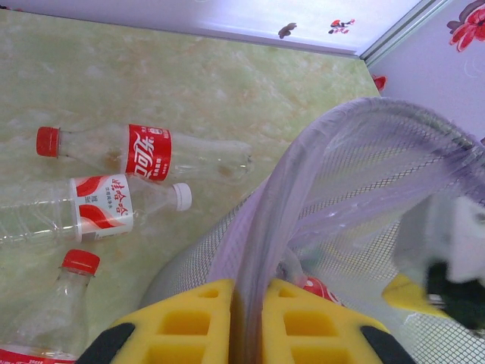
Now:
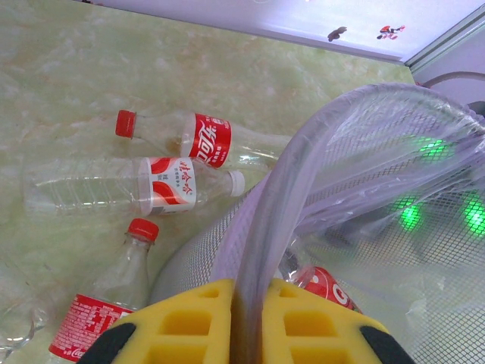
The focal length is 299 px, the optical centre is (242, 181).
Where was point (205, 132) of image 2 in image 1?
[141, 144]
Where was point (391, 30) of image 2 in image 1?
[341, 24]
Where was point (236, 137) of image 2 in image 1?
[178, 147]
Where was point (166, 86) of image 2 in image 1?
[100, 96]
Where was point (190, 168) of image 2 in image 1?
[124, 186]
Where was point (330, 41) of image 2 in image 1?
[280, 38]
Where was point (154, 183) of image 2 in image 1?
[81, 206]
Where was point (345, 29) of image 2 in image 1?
[295, 25]
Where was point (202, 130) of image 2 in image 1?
[137, 142]
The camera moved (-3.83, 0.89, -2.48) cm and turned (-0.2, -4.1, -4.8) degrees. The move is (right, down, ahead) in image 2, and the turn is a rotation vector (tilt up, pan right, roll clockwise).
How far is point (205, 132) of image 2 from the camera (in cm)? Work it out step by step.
Same point in image 1: (141, 144)
Lens distortion: small
Without the rotation = (141, 144) rotated by (0.2, 4.1, 4.8) degrees = (168, 136)
Disparity in x = 168 - 205 = -37 px
Pixels from centre = 168 - 242 = -74 px
Depth = (focal length * move right - pixels from centre * move ahead) / disparity = (299 * (-3.83) - (-74) * (-2.48)) / (-37) = (-1145.17 - 183.52) / (-37) = -1328.69 / (-37) = 35.9 cm
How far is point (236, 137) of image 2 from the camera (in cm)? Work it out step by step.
Same point in image 1: (178, 147)
Lens distortion: small
Without the rotation = (178, 147) rotated by (0.2, 4.1, 4.8) degrees = (203, 142)
Disparity in x = 203 - 236 = -33 px
Pixels from centre = 203 - 242 = -39 px
Depth = (focal length * move right - pixels from centre * move ahead) / disparity = (299 * (-3.83) - (-39) * (-2.48)) / (-33) = (-1145.17 - 96.72) / (-33) = -1241.89 / (-33) = 37.6 cm
